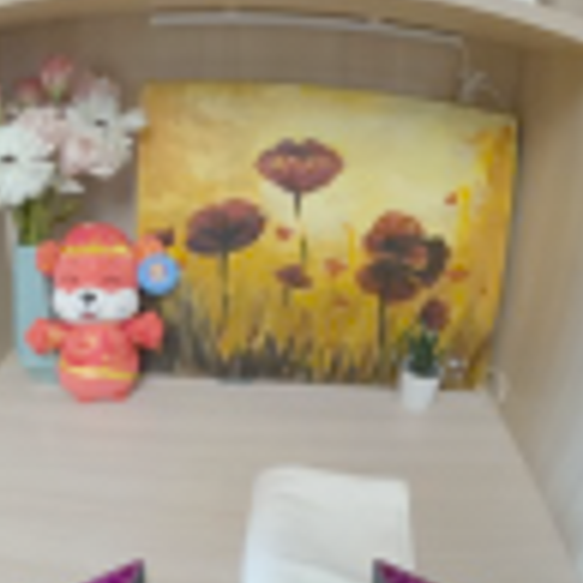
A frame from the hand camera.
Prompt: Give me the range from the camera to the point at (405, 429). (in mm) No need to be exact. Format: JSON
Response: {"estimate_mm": 648}

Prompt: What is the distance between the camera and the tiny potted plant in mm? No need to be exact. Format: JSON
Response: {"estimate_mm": 679}

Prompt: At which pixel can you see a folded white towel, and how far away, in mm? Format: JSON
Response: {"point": [333, 543], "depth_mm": 421}

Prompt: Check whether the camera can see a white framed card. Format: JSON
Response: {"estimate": false}

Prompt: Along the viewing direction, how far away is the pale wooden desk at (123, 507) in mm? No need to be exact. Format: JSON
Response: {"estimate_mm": 488}

